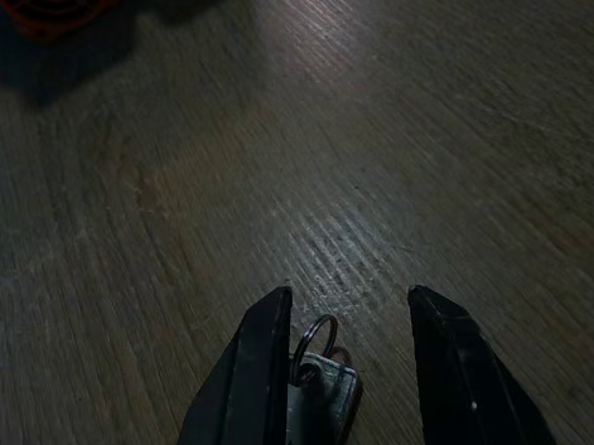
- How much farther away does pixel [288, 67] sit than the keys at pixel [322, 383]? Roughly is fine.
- 0.07 m.
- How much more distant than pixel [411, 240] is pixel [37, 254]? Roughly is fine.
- 0.03 m.
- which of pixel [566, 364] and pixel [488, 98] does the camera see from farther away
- Pixel [488, 98].
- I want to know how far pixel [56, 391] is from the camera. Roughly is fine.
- 0.14 m.
